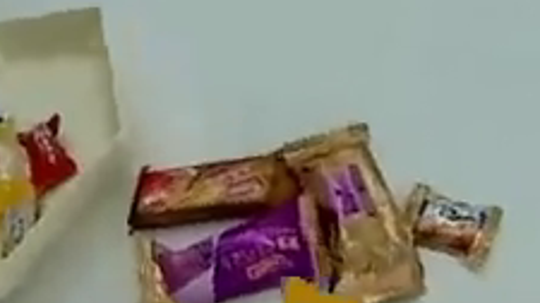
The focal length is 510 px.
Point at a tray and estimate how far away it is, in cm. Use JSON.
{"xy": [44, 63], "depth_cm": 32.3}
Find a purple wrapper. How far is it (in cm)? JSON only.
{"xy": [248, 260], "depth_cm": 20.7}
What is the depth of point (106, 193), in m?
0.257
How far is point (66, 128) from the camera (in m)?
0.283
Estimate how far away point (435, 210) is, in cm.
21.4
